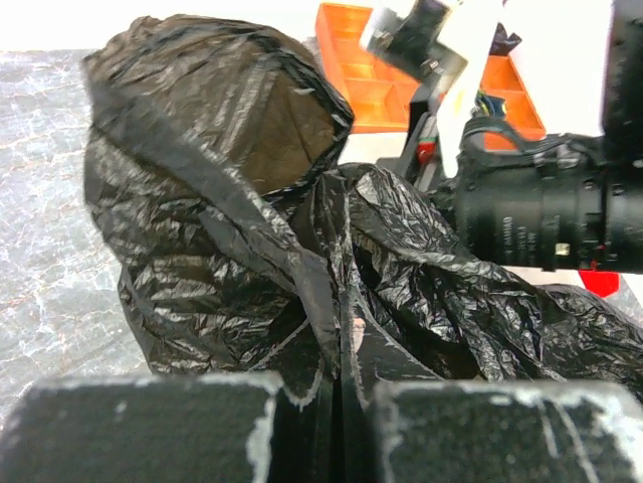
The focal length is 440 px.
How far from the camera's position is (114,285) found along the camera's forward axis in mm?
477

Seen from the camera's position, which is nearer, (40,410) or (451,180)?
(40,410)

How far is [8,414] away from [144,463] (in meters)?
0.482

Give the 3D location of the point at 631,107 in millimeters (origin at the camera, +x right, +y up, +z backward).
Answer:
(104, 45, -139)

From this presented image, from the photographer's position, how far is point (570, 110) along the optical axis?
72.3 cm

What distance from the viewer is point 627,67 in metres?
0.131

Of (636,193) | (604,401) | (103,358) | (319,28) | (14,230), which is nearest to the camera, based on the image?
(604,401)

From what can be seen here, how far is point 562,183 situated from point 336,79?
0.528 metres

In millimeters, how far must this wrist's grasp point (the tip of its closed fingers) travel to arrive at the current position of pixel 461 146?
95

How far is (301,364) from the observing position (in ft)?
0.273

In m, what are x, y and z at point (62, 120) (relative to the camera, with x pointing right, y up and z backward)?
(-0.320, 0.150, -0.553)

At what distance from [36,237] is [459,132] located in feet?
1.550

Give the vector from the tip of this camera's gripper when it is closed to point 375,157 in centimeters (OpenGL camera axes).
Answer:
(7.2, 14.1, -48.3)

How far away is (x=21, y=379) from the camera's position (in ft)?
1.375

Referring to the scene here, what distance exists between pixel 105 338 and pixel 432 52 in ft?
1.389

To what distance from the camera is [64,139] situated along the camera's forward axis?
54.1 centimetres

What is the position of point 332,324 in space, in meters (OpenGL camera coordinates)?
(0.003, -0.020, -0.107)

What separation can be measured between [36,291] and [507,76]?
30.44 inches

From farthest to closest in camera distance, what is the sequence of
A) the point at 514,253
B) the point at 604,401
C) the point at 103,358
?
the point at 103,358, the point at 514,253, the point at 604,401

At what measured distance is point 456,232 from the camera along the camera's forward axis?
0.189m

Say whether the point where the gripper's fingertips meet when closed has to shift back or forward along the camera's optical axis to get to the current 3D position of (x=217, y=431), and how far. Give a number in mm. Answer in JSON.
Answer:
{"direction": "back", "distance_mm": 117}

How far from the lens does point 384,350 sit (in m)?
0.089

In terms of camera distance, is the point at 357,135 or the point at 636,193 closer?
the point at 636,193

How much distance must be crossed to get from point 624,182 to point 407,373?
0.141 m

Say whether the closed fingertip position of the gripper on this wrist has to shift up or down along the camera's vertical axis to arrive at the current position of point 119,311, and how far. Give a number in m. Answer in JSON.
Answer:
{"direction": "down", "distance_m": 0.054}

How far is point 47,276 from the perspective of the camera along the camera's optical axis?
0.466 metres
